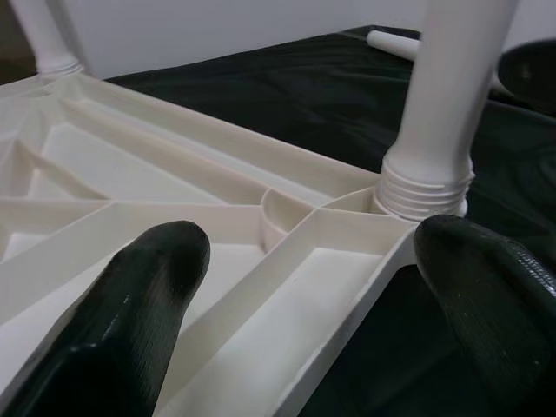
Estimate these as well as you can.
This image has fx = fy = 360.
Q: The surface at (519, 215) nearer to the lens than the threaded collar located at (426, 188)?
A: No
Q: What is the Euclidean distance between the surface at (58, 74) and the threaded collar located at (426, 188), in cm?
A: approx 42cm
Q: how far apart the surface at (420, 228) and the surface at (519, 215)
Measure in cm.
A: Just about 22cm.
